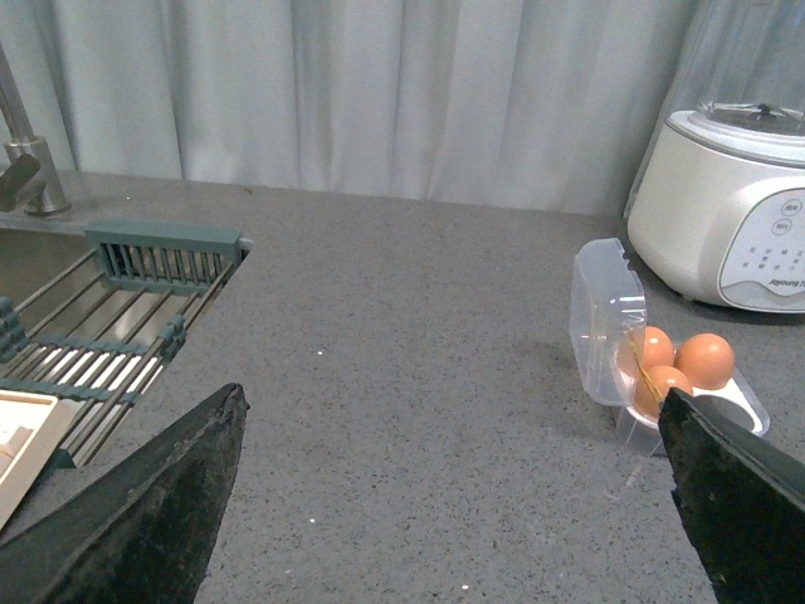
Operator: Check: the brown egg at column 706, row 357 lies to the left of the end effector?
(a) No (b) Yes
Robot: (a) No
Operator: Left or right of the gripper: the box at column 608, row 298?
(a) left (b) right
Robot: (b) right
Operator: Compute the distance along the gripper's forward axis from the finger tips to the box at column 608, row 298.
(a) 195 mm (b) 390 mm
Robot: (a) 195 mm
Operator: how far forward must the claw go to be level with the brown egg at column 706, row 357
(a) 364 mm (b) 232 mm
Robot: (b) 232 mm
